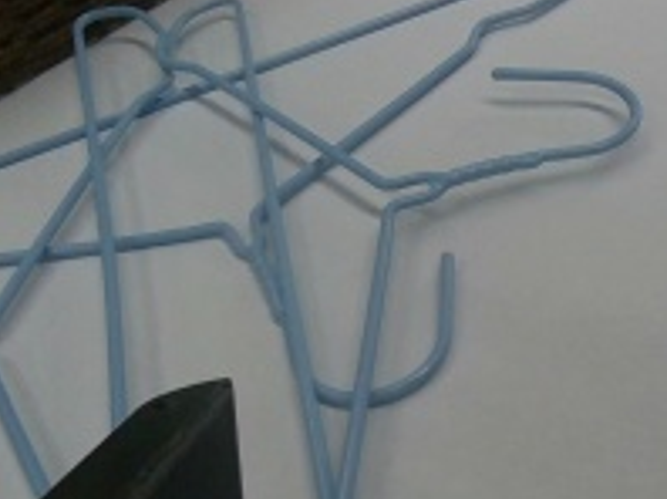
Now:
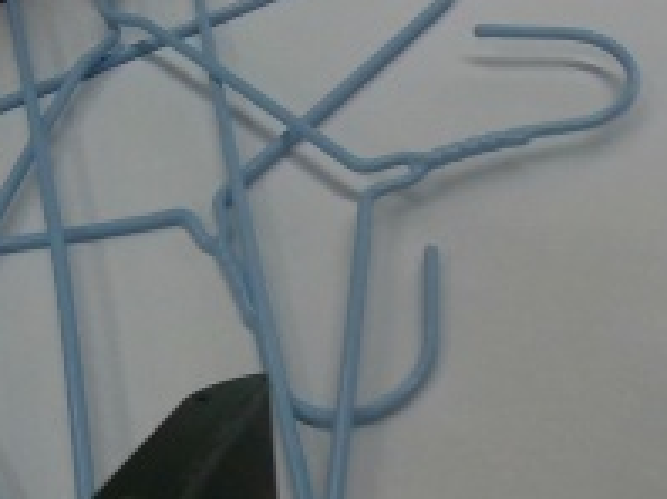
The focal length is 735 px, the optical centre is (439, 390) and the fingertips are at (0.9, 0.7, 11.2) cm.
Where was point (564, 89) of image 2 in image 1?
[572, 122]
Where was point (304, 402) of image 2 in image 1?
[326, 386]
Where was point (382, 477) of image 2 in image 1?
[395, 451]
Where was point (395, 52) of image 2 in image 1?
[421, 93]
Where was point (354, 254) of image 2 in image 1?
[377, 259]
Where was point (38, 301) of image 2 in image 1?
[88, 300]
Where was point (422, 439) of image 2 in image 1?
[435, 419]
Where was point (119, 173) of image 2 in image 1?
[166, 193]
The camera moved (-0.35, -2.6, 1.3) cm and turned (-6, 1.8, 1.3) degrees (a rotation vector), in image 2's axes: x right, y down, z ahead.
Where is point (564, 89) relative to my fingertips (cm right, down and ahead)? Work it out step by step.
Same point in image 1: (572, 122)
Lens distortion: small
Without the rotation = (572, 122) rotated by (6, -1.8, -1.3) degrees = (547, 30)
Shift in y = 30 − 89 = -59 px
Pixels from centre = 30 − 390 = -360 px
Depth = (focal length × move down − pixels from centre × move ahead) / shift = (735 × (-2.6) − (-360) × 1.3) / (-59) = (-1911 − (-468)) / (-59) = -1443 / (-59) = 24.5 cm
Right of the camera = (x − centre x) × depth / focal length = (564 − 439) × 24.5 / 735 = 4.2 cm
Down from the camera = (y − centre y) × depth / focal length = (89 − 390) × 24.5 / 735 = -10.0 cm
Offset = (right, down, depth) − fingertips = (4.2, -10.0, 24.5) − (0.9, 0.7, 11.2) = (3.3, -10.7, 13.3) cm
If I closed now, would that point be between the fingertips? no
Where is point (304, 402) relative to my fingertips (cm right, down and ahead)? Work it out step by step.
Same point in image 1: (326, 386)
Lens distortion: small
Without the rotation = (326, 386) rotated by (6, -1.8, -1.3) degrees = (301, 311)
Shift in y = 311 − 402 = -91 px
Pixels from centre = 311 − 390 = -79 px
Depth = (focal length × move down − pixels from centre × move ahead) / shift = (735 × (-2.6) − (-79) × 1.3) / (-91) = (-1911 − (-102.7)) / (-91) = -1808.3 / (-91) = 19.9 cm
Right of the camera = (x − centre x) × depth / focal length = (304 − 439) × 19.9 / 735 = -3.7 cm
Down from the camera = (y − centre y) × depth / focal length = (402 − 390) × 19.9 / 735 = 0.3 cm
Offset = (right, down, depth) − fingertips = (-3.7, 0.3, 19.9) − (0.9, 0.7, 11.2) = (-4.6, -0.4, 8.7) cm
If I closed now, would that point be between the fingertips? no
